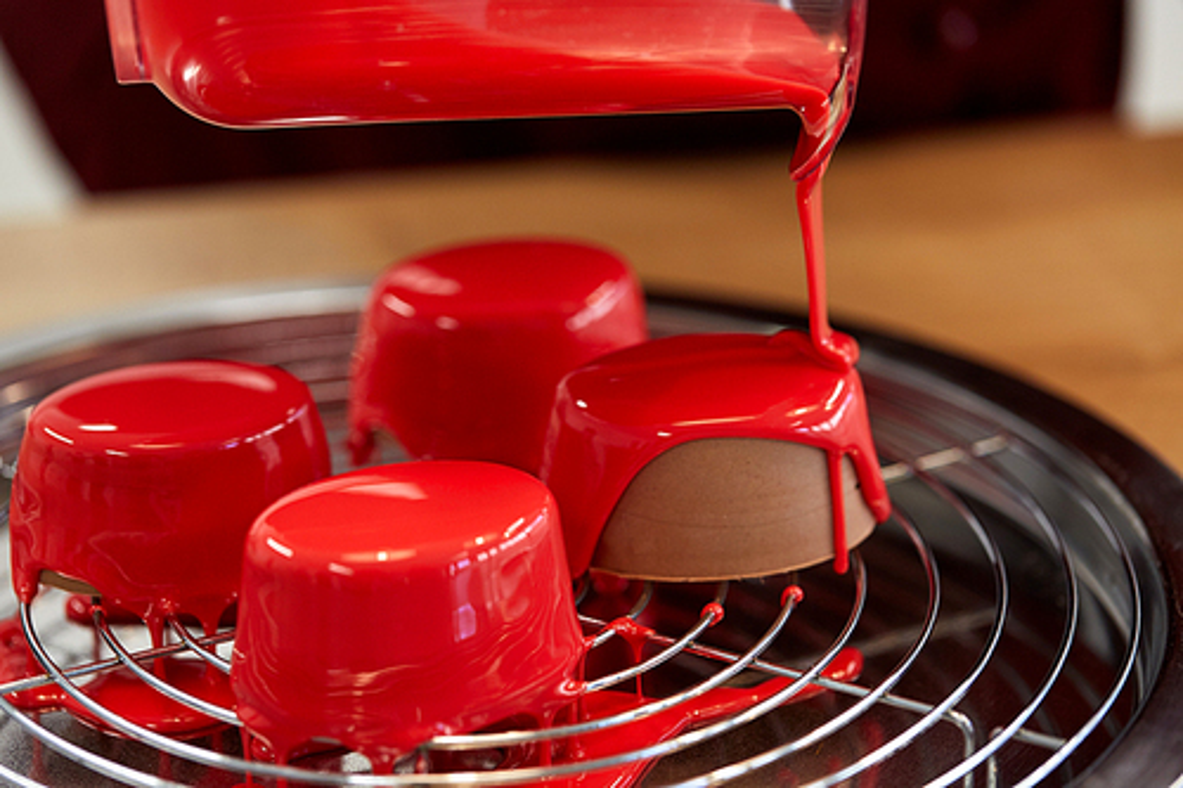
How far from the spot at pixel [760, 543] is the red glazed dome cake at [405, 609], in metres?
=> roughly 0.103 meters
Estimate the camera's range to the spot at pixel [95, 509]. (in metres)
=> roughly 0.462 meters
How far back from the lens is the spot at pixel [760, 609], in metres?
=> roughly 0.488 meters
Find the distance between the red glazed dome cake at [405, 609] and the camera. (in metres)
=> roughly 0.398 meters
